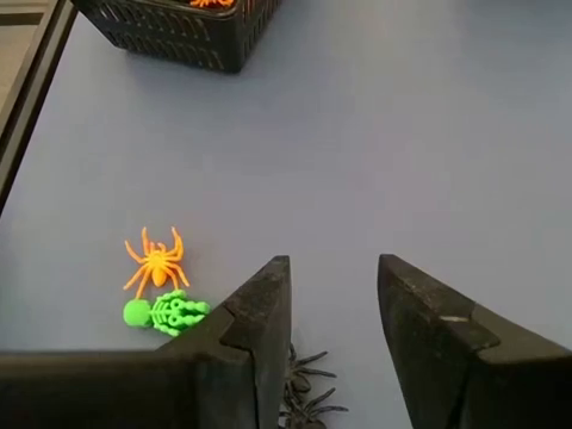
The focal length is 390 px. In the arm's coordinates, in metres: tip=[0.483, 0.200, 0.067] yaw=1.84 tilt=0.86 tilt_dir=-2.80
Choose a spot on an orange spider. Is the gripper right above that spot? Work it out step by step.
Orange spider: pixel (159, 259)
Where the gripper would land: (333, 327)
Gap right in the image ≈ -0.077 m
Gap up in the image ≈ 0.029 m
Image right, in the arm's axes = (cos(yaw), sin(yaw)) = (cos(1.84), sin(1.84)) = (-0.266, 0.964)
Image up, in the arm's axes = (-sin(yaw), cos(yaw)) = (-0.964, -0.266)
Move = gap right * image right + gap up * image up = -0.077 * (-0.266, 0.964) + 0.029 * (-0.964, -0.266) = (-0.007, -0.082) m
Target = tip + move = (0.483, 0.200) + (-0.007, -0.082) = (0.476, 0.118) m
Length of the move = sqrt((-0.007)^2 + (-0.082)^2) = 0.082 m
Lined up (within 0.02 m)? 0.082 >= 0.02, so no
